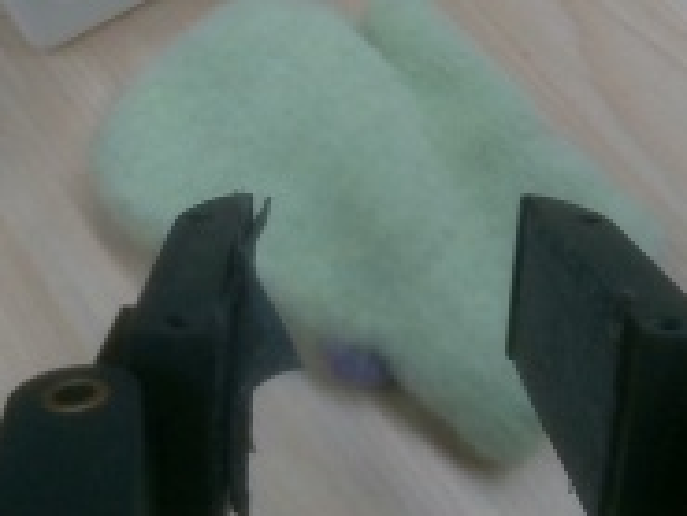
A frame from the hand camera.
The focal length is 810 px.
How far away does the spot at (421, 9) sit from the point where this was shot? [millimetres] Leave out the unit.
199
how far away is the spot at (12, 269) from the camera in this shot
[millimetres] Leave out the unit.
175
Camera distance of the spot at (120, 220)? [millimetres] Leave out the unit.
178
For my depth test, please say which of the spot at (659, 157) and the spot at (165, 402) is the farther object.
spot at (659, 157)
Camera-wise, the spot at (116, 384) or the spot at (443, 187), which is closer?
spot at (116, 384)
